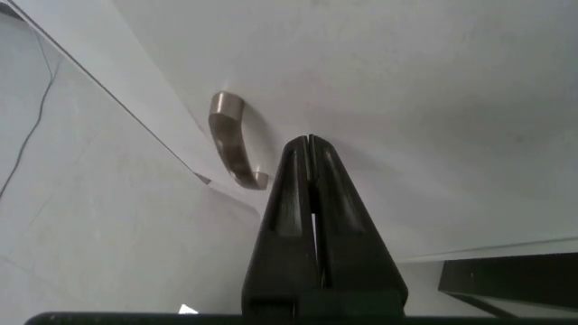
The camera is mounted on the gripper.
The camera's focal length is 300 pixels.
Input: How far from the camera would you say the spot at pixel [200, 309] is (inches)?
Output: The spot at pixel [200, 309] sits about 31.0 in away.
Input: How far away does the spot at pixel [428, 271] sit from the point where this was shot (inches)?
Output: Around 32.2 in.
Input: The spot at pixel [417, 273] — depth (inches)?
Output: Approximately 32.2 in.
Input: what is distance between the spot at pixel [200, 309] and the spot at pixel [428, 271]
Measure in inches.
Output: It comes to 24.9 in.
